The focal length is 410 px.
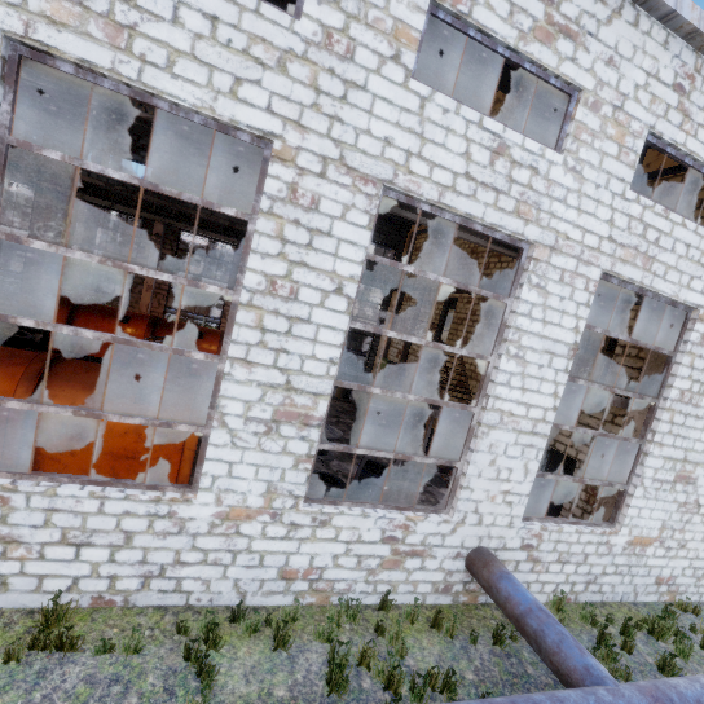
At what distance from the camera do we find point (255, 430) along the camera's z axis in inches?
244

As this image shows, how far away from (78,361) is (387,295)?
19.1 m

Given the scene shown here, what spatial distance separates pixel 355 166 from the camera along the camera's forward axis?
601 cm

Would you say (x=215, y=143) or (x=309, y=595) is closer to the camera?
(x=215, y=143)

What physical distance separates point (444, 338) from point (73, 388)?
91.9ft

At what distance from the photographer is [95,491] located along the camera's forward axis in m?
5.72

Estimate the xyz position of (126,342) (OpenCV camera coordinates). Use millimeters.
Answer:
(-3000, -113, 5682)

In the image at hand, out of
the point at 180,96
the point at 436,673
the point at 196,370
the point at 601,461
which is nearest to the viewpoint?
the point at 180,96

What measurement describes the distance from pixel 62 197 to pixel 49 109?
3.73 m

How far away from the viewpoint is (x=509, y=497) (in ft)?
25.6

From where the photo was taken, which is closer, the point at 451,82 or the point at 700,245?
the point at 700,245

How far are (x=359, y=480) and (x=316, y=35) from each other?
8.23 metres

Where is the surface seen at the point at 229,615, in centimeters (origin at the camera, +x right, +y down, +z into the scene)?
(-190, 412, 636)

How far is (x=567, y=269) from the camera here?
7322 mm

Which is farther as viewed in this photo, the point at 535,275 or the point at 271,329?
the point at 535,275

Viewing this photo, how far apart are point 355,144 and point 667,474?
31.7 feet

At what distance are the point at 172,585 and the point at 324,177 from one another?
252 inches

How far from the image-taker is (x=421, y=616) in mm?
7290

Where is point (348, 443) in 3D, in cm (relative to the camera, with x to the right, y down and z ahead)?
(-9, 335, 1495)

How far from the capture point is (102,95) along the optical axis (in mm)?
5755

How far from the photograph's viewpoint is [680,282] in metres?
8.15

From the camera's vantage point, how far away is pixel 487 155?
654 centimetres

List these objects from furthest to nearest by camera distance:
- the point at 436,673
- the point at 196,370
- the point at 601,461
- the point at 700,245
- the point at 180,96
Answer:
the point at 196,370, the point at 601,461, the point at 700,245, the point at 436,673, the point at 180,96
